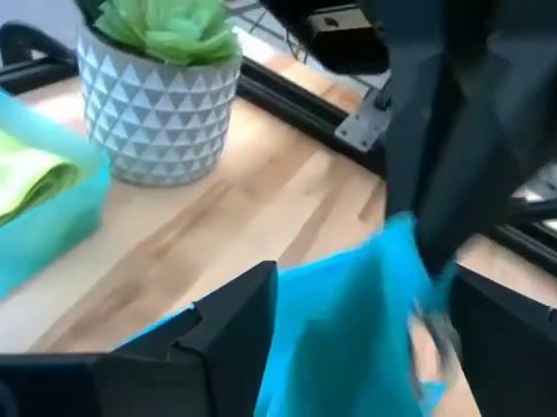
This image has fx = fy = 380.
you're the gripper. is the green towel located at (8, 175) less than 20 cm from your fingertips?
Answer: no
